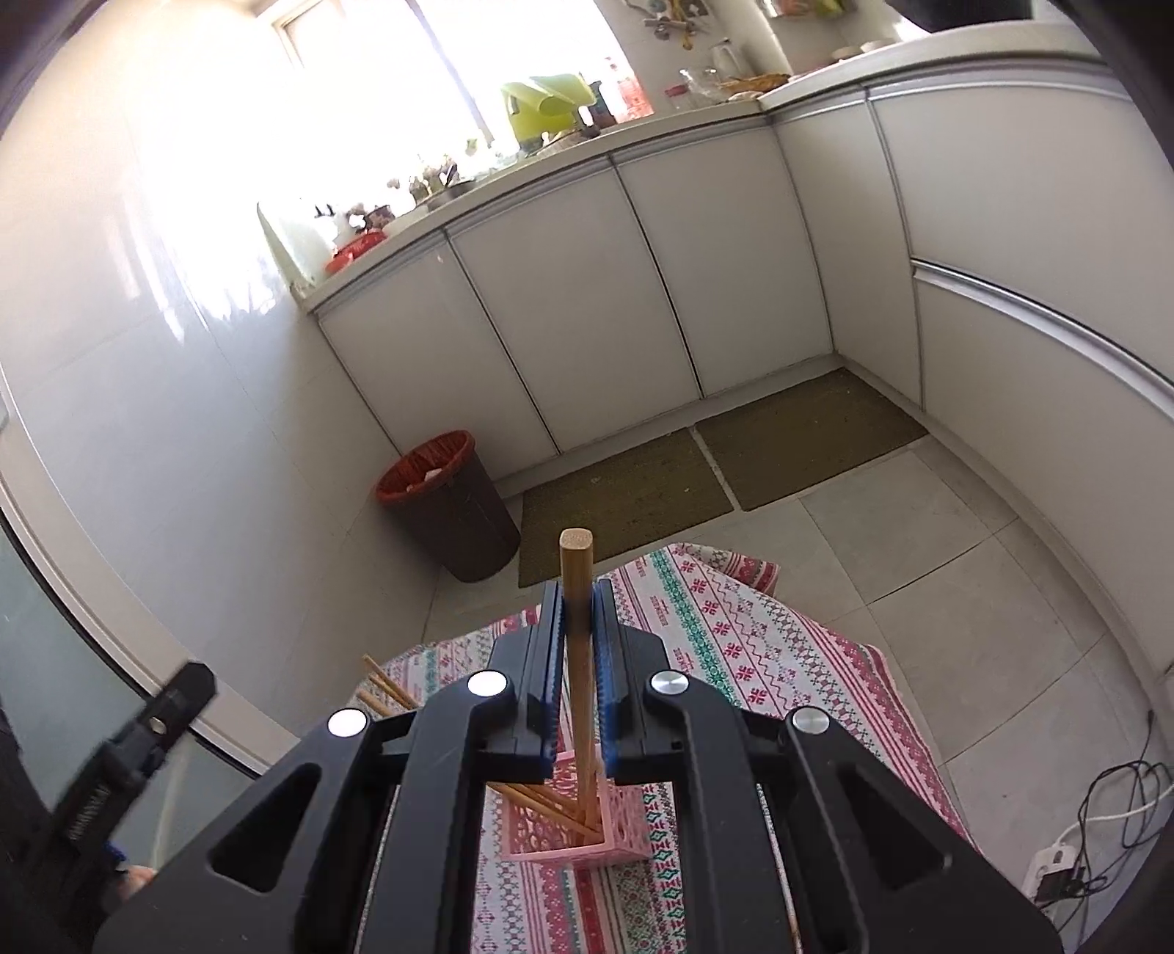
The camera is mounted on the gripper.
Which is closer: the red-rimmed bin at pixel (438, 488), the pink holder at pixel (536, 839)?
Answer:
pink holder
How long is the red-rimmed bin at pixel (438, 488) please in centimetres?
Answer:
37.1
To pick up the red-rimmed bin at pixel (438, 488), how wide is it across in centimetres?
Answer:
22.5
From where this photo was taken, how far away is the cloth at pixel (706, 601) in centimetres?
Answer:
44.6
